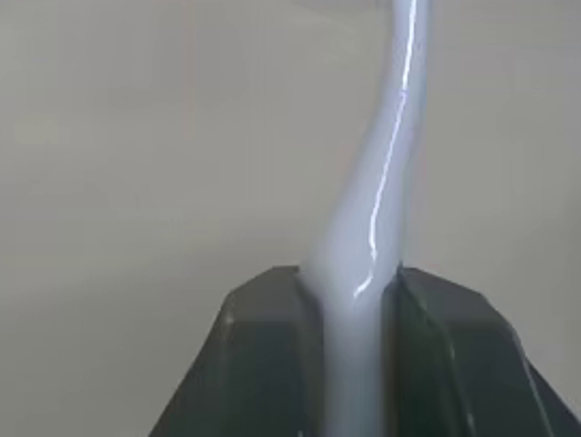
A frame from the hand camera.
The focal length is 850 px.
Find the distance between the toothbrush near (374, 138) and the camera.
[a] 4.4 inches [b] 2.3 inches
a

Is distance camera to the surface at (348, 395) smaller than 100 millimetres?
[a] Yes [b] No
a

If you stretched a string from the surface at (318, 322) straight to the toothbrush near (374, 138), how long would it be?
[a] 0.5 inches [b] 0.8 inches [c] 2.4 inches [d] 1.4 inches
d

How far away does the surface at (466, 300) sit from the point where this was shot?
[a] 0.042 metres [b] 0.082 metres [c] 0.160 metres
b

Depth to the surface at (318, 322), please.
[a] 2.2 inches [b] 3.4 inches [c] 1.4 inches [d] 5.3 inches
b

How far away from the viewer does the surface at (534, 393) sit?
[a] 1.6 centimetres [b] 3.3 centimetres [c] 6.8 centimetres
c

